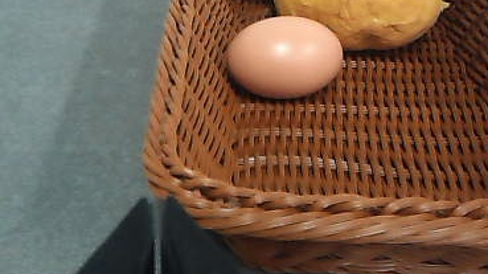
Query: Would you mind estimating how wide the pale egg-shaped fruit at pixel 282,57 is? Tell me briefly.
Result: 5.8 cm wide.
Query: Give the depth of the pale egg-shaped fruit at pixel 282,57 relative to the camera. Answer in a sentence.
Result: It's 30.0 cm away.
